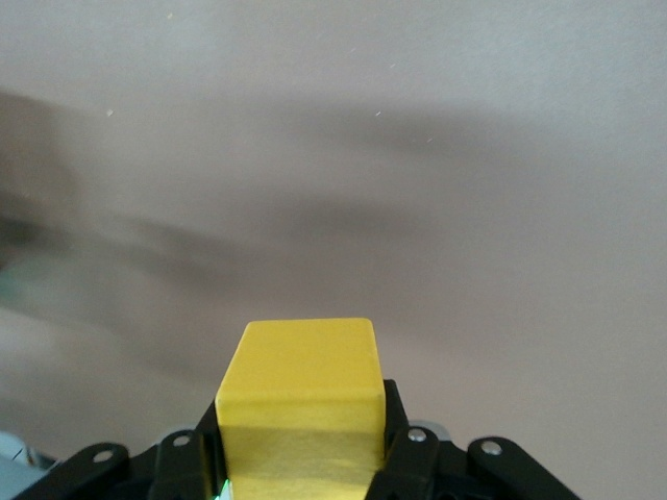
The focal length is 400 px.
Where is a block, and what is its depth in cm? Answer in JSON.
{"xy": [299, 400], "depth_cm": 11.8}
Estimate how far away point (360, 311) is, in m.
0.508
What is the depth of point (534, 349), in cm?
45.2
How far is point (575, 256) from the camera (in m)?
0.401
